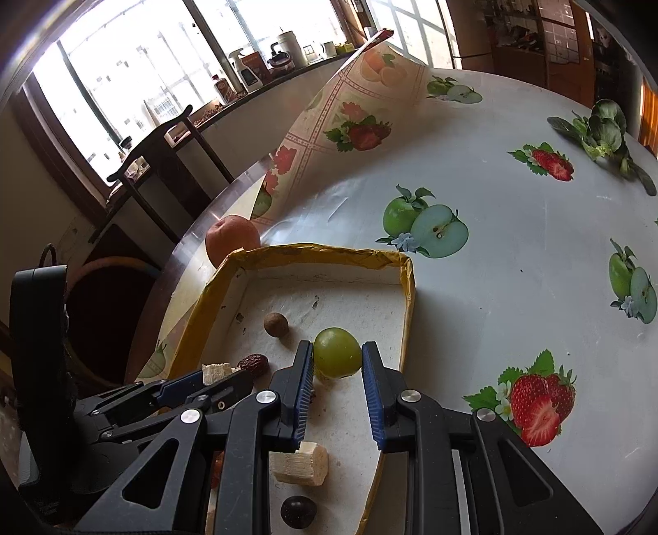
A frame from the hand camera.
Prompt: How far is the green grape at 337,353 from me, looking through this camera? Reply in plain English.
Response: 114 millimeters, roughly.

Prompt: What distance separates the green grape at 337,353 from pixel 193,243? Reply in plain English.
Response: Looks like 487 millimeters.

Prompt: Which is nearer in depth, pixel 498,277 or pixel 212,187? Reply in plain English.
Response: Pixel 498,277, I think.

Prompt: between pixel 515,296 and pixel 193,243 which is further from camera
Reply in plain English.
Response: That's pixel 193,243.

Prompt: From where this photo was taken, how far away is pixel 505,264? Reply in plain English.
Response: Somewhere near 190 millimeters.

Prompt: At what distance from the camera does pixel 541,229 appear? Reply in plain English.
Response: The camera is 182 millimeters from pixel 541,229.

Prompt: Please estimate how far pixel 399,181 lies from pixel 212,187. Reply in plain English.
Response: They're about 1042 millimeters apart.

Prompt: What is the depth value of pixel 399,181? Reply in plain English.
Response: Pixel 399,181 sits about 269 millimeters away.

